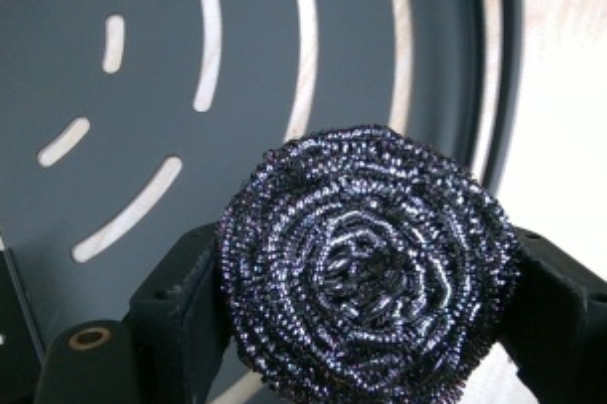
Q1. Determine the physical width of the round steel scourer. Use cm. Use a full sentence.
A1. The estimated width of the round steel scourer is 5.6cm.

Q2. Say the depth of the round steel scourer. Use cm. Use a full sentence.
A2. The round steel scourer sits 7.7cm from the camera.

